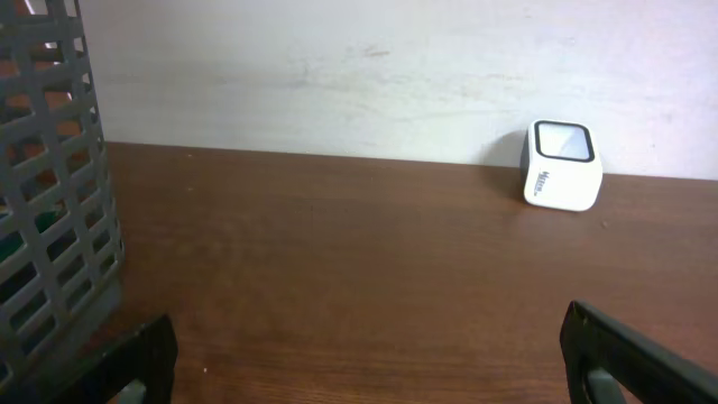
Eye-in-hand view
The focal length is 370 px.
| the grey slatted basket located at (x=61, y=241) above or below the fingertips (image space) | above |
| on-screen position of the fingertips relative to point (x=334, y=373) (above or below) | above |
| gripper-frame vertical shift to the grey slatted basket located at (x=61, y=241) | down by 6.0 cm |
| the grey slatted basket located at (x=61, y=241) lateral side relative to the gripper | left |
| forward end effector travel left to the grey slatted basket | 13.8 cm |
